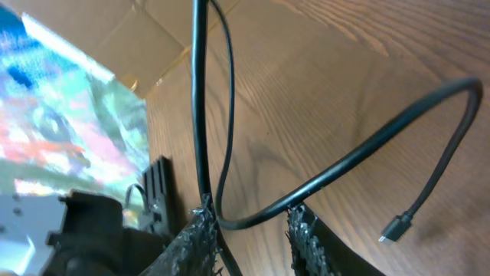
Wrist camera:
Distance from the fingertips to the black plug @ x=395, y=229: 18.9 centimetres.
